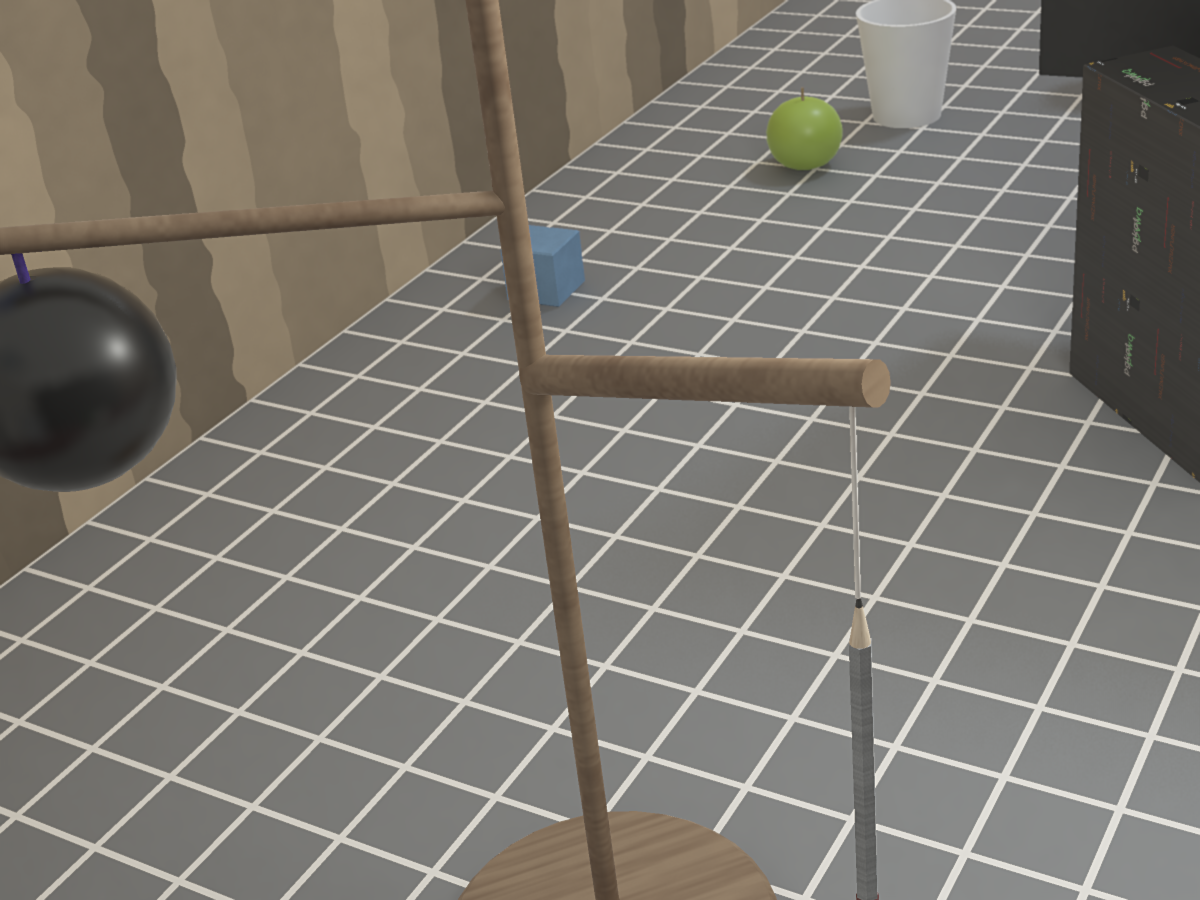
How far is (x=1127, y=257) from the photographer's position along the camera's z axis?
0.962m

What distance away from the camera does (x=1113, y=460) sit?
975 millimetres

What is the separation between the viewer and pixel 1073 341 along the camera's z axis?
41.17 inches

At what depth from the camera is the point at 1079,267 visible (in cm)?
101.7

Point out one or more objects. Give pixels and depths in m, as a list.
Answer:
- ball (79,380): 0.481 m

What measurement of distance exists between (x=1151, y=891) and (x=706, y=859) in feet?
0.597

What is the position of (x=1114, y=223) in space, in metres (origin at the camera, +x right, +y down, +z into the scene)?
(0.290, -0.128, 0.967)

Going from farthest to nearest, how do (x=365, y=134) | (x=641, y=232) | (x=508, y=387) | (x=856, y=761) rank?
1. (x=641, y=232)
2. (x=365, y=134)
3. (x=508, y=387)
4. (x=856, y=761)

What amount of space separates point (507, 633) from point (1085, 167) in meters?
0.425

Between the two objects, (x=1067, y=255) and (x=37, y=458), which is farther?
(x=1067, y=255)

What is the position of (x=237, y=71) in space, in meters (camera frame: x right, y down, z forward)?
(-0.227, -0.237, 1.074)

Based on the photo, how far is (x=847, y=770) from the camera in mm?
781

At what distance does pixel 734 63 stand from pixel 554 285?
503 mm

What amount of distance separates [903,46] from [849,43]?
0.815ft

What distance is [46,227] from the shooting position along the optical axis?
48.6 cm

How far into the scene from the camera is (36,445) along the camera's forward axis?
0.484 meters

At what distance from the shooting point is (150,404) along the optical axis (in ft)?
1.635

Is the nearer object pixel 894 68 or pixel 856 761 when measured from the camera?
pixel 856 761
